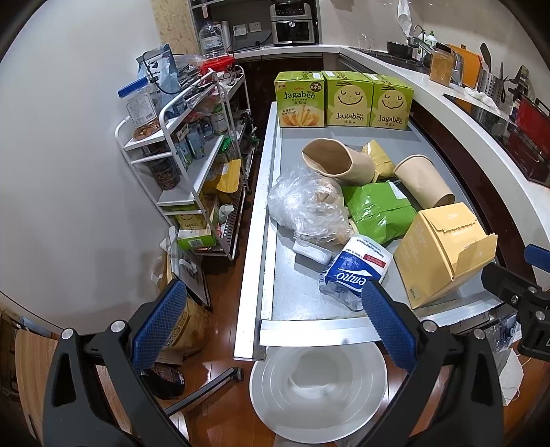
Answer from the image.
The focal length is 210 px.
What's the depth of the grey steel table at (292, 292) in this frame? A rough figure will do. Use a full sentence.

The estimated depth of the grey steel table at (292, 292) from the camera is 9in.

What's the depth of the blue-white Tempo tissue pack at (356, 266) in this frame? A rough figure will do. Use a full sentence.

The estimated depth of the blue-white Tempo tissue pack at (356, 266) from the camera is 8in.

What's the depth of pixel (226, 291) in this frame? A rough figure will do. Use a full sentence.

The estimated depth of pixel (226, 291) from the camera is 38in.

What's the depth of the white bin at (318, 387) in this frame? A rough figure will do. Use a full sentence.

The estimated depth of the white bin at (318, 387) from the camera is 19in.

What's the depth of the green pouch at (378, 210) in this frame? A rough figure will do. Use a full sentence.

The estimated depth of the green pouch at (378, 210) from the camera is 9in.

